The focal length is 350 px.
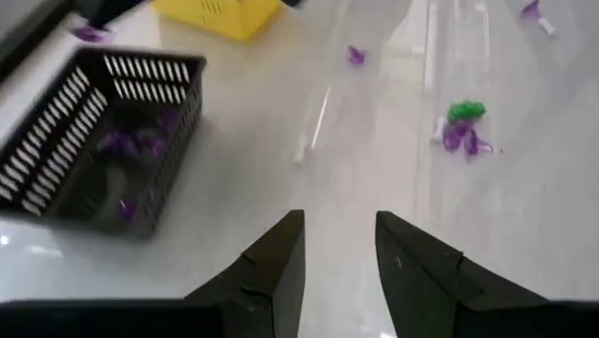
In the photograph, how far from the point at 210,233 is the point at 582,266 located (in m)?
0.262

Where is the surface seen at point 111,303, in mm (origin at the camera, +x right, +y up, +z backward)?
(-19, -14, -36)

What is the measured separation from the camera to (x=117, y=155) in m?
0.296

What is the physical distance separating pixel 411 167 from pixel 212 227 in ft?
0.533

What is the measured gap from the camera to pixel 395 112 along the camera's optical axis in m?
0.317

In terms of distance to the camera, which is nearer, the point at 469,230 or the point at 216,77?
the point at 469,230

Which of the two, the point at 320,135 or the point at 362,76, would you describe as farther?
the point at 362,76

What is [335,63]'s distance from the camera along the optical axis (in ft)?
1.162

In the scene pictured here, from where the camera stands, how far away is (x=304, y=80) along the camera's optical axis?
34.3cm

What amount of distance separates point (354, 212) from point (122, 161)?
0.631ft

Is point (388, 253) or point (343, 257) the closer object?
point (388, 253)

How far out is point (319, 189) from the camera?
10.92 inches

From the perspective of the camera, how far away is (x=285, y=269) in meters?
0.068

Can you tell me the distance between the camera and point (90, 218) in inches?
10.45

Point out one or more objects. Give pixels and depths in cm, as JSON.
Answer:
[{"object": "yellow basket", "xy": [219, 5], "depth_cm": 34.0}]

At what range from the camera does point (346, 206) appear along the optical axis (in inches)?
10.56

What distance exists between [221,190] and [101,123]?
0.130 meters

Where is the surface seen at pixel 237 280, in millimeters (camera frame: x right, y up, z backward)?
(-11, -20, -64)
